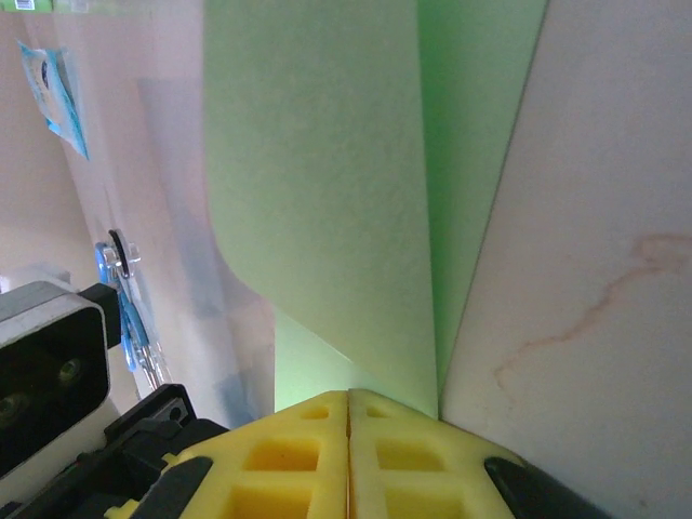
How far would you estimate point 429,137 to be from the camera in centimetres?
6.1

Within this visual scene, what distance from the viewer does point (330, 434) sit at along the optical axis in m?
0.071

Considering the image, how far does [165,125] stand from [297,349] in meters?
0.107

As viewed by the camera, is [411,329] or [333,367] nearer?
[411,329]

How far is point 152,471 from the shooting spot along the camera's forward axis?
5.67 inches

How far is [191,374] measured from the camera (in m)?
0.263

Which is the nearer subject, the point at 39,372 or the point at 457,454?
the point at 457,454

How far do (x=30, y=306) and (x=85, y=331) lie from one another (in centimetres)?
1.7

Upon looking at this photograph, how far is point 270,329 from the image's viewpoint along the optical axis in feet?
0.434

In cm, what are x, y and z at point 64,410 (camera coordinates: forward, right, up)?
(13.6, -9.1, -4.9)

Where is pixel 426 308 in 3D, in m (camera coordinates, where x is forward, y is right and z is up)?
(0.071, 0.014, -0.008)

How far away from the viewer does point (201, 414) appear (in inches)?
11.00

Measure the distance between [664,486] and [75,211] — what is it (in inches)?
28.56

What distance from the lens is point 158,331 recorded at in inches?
12.82

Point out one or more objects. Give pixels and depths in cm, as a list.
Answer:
- packet (56, 89): 37.3 cm

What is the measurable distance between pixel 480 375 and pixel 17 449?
13.9 centimetres

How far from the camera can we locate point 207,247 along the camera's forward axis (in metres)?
0.165

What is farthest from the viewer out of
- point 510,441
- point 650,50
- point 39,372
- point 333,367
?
point 39,372
